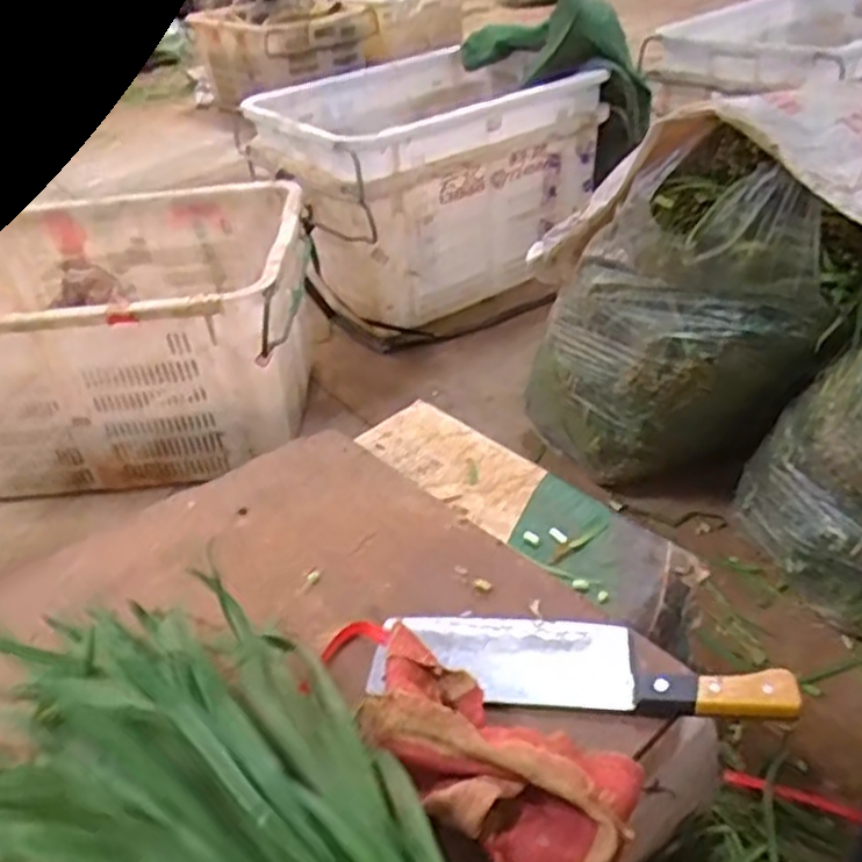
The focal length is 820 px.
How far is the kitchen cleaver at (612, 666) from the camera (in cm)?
54.7
